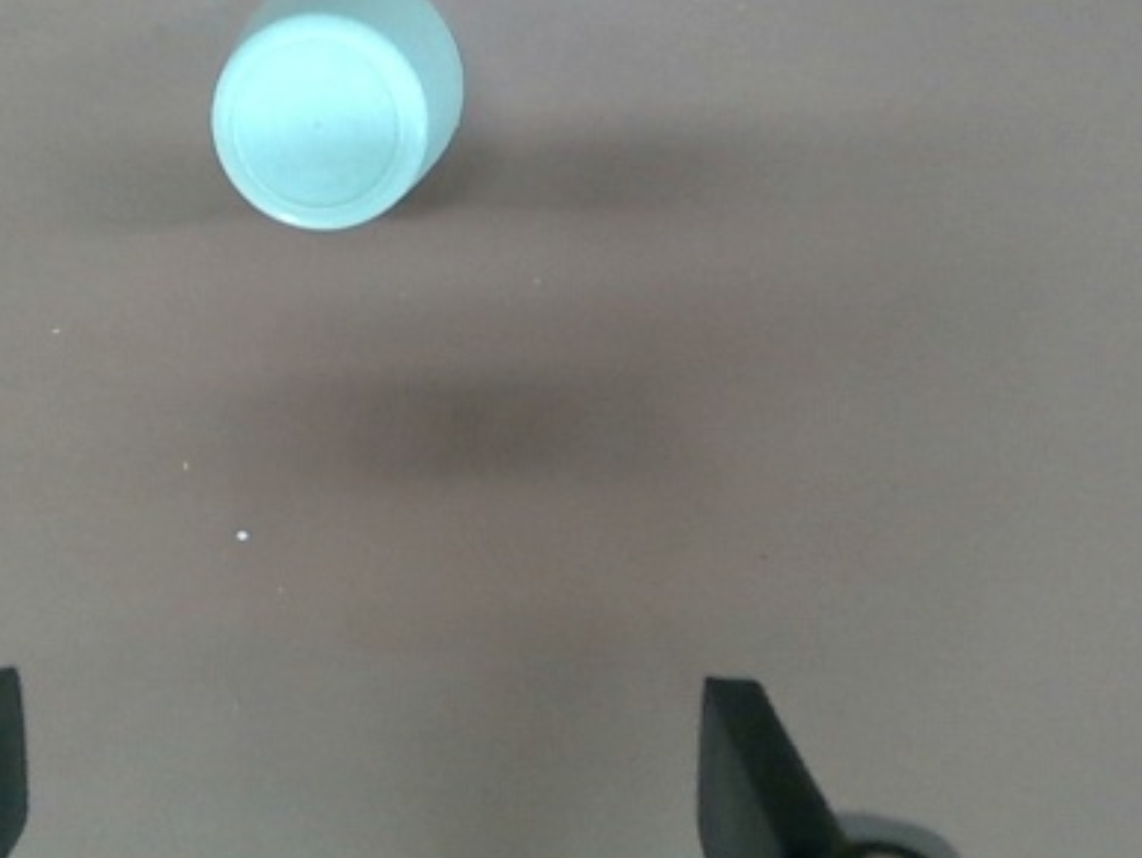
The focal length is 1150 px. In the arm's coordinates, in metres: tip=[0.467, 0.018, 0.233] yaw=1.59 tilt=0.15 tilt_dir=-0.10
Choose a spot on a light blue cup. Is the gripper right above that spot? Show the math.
Light blue cup: pixel (339, 90)
Spot straight below the gripper: (422, 277)
Error right in the picture ≈ -0.018 m
Error up in the picture ≈ 0.072 m
Picture right, in the arm's axes = (cos(yaw), sin(yaw)) = (cos(1.59), sin(1.59)) = (-0.019, 1.000)
Picture up, in the arm's axes = (-sin(yaw), cos(yaw)) = (-1.000, -0.019)
Move = error right * picture right + error up * picture up = -0.018 * (-0.019, 1.000) + 0.072 * (-1.000, -0.019) = (-0.072, -0.019) m
Target = tip + move = (0.467, 0.018) + (-0.072, -0.019) = (0.395, -0.001) m
Length of the move = sqrt((-0.072)^2 + (-0.019)^2) = 0.074 m
Lined up (within 0.02 m)? 0.074 >= 0.02, so no
